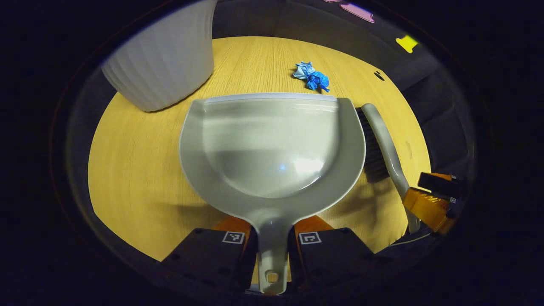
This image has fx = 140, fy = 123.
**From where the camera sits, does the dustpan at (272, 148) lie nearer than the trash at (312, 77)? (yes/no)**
Yes

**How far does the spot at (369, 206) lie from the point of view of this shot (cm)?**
16.4 centimeters or so.

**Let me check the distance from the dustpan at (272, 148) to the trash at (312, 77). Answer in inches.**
6.9 inches or so.

